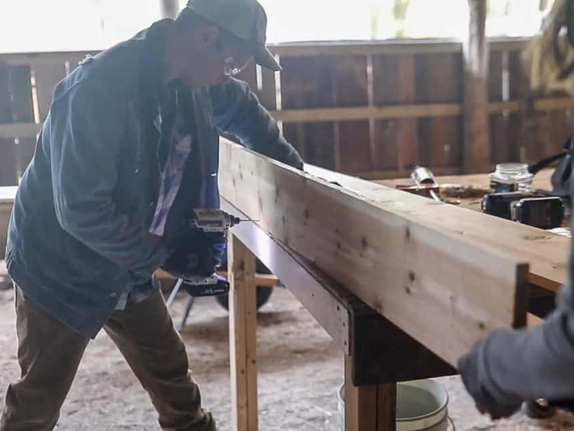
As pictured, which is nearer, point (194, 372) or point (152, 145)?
point (152, 145)

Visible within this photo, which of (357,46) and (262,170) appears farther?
(357,46)

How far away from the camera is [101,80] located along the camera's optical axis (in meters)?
1.87

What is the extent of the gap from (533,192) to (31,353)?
153 centimetres

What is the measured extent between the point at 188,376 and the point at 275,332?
1.59 metres

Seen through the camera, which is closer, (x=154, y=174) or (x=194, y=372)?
(x=154, y=174)

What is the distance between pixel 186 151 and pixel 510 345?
1.46 m

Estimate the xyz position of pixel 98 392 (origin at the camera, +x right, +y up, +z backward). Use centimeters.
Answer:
(-79, -74, -328)

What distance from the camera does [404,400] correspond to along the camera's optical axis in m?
2.35

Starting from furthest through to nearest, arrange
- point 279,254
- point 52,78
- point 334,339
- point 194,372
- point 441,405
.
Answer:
point 52,78, point 194,372, point 441,405, point 279,254, point 334,339

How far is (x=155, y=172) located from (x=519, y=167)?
128cm

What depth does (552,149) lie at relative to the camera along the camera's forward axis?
541cm

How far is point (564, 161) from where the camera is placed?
7.11 ft

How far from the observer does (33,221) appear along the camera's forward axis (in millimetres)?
2054

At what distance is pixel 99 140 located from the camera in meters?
1.84

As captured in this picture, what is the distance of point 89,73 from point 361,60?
3.40 metres

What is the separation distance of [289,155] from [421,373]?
1.21 metres

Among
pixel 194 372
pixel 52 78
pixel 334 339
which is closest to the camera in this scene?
pixel 334 339

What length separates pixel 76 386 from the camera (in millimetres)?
3343

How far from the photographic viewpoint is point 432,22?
5.55 metres

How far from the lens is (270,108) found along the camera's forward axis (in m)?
5.03

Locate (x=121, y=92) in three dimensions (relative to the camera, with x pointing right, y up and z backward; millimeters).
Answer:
(-401, 298, -1893)

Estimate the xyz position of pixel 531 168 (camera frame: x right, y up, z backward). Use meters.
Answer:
(0.77, 0.15, -2.44)
